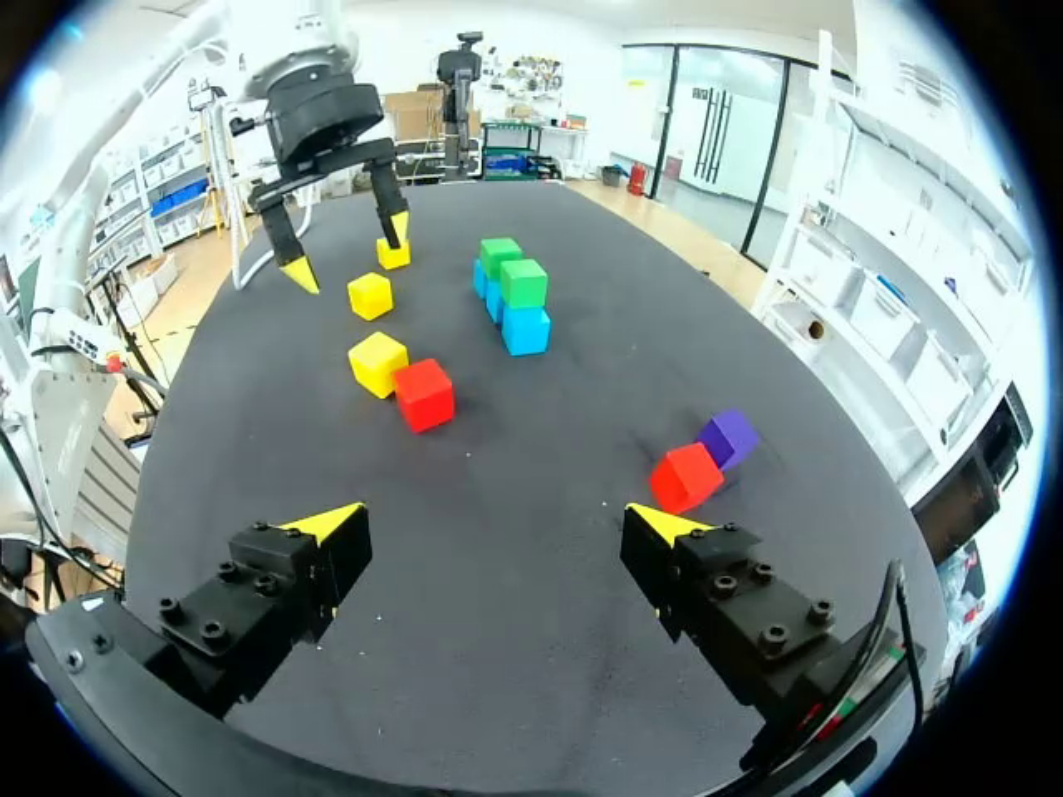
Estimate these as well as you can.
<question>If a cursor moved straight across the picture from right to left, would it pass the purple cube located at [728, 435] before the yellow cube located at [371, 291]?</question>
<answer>yes</answer>
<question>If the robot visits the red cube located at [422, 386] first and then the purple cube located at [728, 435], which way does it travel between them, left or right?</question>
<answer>right</answer>
